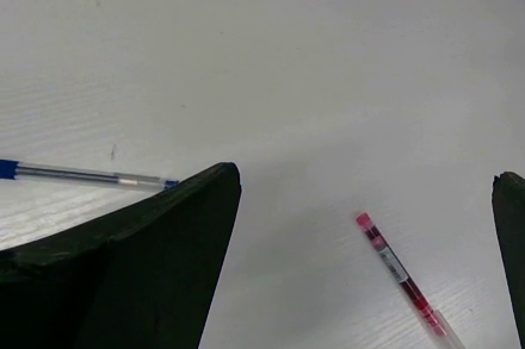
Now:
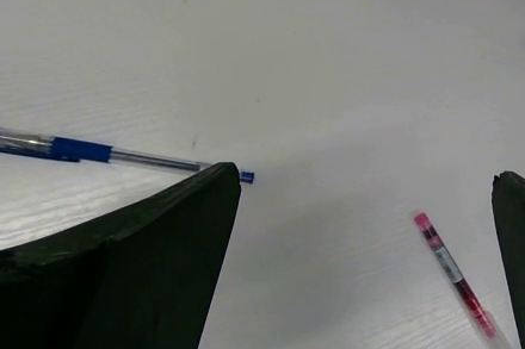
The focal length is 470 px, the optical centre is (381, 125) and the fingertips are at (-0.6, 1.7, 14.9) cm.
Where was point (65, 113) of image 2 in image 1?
out of view
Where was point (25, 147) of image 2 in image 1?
out of view
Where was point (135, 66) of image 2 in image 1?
[44, 75]
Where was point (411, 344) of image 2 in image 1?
[356, 348]
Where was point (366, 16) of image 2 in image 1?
[300, 14]
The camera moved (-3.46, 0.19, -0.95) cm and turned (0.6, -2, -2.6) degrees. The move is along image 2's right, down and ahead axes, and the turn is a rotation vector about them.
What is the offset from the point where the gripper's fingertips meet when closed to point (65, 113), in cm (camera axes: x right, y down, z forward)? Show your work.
In image 1: out of view, so can't triangulate
Depth ≈ 26.8 cm
Right of the camera ≈ -18.3 cm
Down from the camera ≈ -0.7 cm
From the fingertips = (right, down, depth) − fingertips = (-18.3, -0.7, 26.8) − (-0.6, 1.7, 14.9) = (-17.7, -2.4, 11.9) cm
Would the fingertips close on that exact spot? no
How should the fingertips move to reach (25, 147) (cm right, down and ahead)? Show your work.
In image 1: out of view, so can't triangulate
Depth ≈ 25.4 cm
Right of the camera ≈ -19.5 cm
Down from the camera ≈ 1.2 cm
From the fingertips = (right, down, depth) − fingertips = (-19.5, 1.2, 25.4) − (-0.6, 1.7, 14.9) = (-18.9, -0.5, 10.5) cm
Would the fingertips close on that exact spot? no
